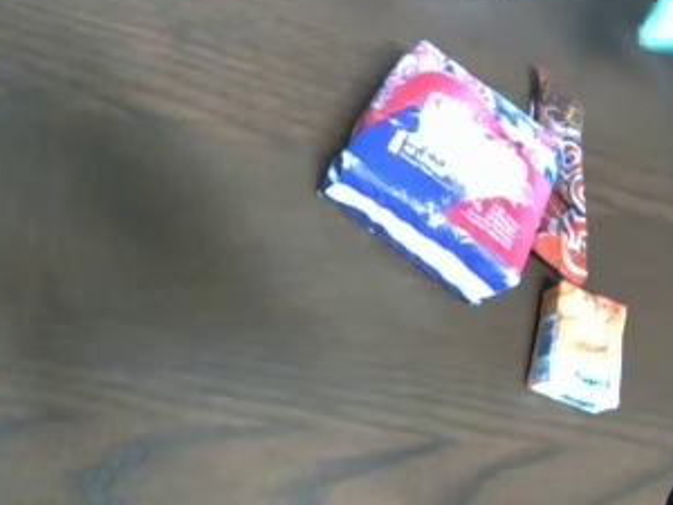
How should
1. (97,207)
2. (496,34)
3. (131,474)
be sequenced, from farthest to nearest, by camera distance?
(496,34), (97,207), (131,474)

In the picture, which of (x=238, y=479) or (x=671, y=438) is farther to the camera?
(x=671, y=438)

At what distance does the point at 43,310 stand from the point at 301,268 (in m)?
0.15

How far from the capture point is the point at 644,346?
54.4cm

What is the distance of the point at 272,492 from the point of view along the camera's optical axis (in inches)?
15.67

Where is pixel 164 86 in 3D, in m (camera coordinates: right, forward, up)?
(-0.109, 0.459, 0.105)

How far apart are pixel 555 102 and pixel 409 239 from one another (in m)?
0.21

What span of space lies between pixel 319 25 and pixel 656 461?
0.39 m

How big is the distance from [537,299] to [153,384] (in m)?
0.28

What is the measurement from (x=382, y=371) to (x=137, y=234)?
0.17 m

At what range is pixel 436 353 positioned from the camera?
470 mm

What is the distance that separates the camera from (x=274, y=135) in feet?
1.57

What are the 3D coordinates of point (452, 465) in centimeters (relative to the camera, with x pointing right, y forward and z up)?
(7.0, 44.7, -13.1)

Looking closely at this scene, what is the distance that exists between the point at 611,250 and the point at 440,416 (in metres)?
0.21

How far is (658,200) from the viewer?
23.81 inches

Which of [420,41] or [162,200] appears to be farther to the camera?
[420,41]

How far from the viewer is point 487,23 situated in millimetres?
597

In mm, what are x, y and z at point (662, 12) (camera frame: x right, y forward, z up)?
(232, 532, 171)

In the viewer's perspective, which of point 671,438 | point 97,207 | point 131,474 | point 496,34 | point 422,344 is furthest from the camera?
point 496,34

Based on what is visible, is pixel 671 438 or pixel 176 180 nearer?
pixel 176 180

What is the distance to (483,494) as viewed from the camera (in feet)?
1.47

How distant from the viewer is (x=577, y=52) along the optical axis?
0.63 meters

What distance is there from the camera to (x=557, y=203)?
53.3 centimetres
